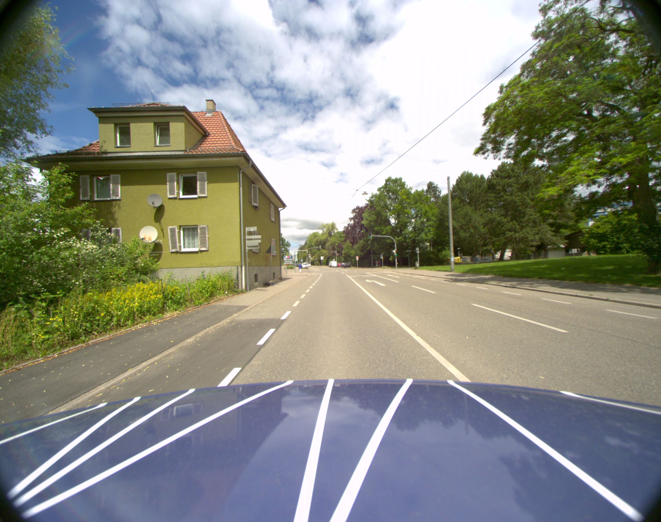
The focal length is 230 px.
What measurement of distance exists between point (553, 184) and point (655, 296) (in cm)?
645

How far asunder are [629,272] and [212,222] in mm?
22860

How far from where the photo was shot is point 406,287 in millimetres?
13852

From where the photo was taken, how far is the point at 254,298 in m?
11.1

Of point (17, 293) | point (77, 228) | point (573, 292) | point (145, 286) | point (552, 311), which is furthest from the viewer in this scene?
point (573, 292)

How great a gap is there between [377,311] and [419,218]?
142 feet

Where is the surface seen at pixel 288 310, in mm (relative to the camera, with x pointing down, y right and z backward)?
(1675, -1542, -8324)

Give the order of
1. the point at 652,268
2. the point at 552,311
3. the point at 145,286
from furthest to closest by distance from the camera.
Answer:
the point at 652,268
the point at 145,286
the point at 552,311

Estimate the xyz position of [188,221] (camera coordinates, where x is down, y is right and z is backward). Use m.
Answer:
(-2.13, -7.26, -11.75)

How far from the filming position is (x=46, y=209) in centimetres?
509

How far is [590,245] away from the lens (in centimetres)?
2525

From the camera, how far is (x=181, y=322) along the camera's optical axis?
6628 millimetres

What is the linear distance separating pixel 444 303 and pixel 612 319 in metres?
4.01

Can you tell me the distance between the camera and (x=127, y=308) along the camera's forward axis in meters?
5.94

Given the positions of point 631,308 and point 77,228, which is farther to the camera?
point 631,308

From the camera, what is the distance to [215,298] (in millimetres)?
9693

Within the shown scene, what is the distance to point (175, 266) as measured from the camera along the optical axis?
11.8 metres

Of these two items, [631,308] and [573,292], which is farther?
[573,292]

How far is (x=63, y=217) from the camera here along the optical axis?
556cm

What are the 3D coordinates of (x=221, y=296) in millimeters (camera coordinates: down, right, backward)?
(1425, -4838, -10208)

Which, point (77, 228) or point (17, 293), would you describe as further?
point (77, 228)

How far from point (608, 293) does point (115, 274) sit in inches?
708

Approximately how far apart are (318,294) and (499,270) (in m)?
18.4
